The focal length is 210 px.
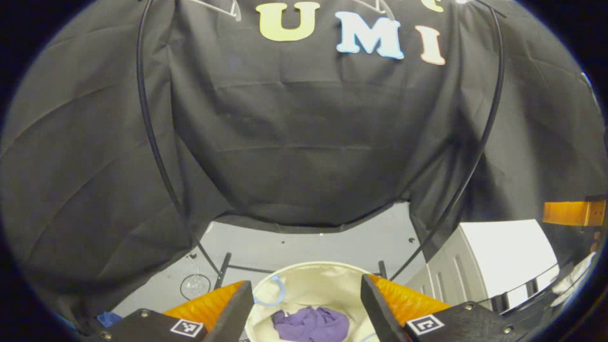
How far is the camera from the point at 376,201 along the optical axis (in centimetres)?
136.3

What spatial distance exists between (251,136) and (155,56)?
79.1 centimetres

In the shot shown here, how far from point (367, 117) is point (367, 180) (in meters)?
0.454

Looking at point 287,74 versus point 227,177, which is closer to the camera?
point 287,74

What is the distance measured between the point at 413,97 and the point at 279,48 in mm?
766

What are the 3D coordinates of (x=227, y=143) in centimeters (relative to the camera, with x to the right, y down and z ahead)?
(-44.1, -18.1, 112.7)

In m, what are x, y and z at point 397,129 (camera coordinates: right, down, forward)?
(0.523, -0.269, 1.063)

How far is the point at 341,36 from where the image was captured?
831 millimetres

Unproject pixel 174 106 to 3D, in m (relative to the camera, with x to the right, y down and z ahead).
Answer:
(-0.712, -0.418, 0.936)

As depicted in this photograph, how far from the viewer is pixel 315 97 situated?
99.4 cm

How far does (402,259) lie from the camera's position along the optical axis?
115.0 centimetres

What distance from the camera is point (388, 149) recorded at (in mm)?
1135

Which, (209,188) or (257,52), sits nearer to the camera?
(257,52)

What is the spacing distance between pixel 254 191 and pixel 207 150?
0.424m

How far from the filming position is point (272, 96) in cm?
99.8

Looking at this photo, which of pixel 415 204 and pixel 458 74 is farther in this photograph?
pixel 415 204

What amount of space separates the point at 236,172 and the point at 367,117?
84.9cm

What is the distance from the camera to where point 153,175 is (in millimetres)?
915

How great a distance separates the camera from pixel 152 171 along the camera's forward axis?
2.963ft

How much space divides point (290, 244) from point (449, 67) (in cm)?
168.1

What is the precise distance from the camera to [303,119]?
105.8 centimetres
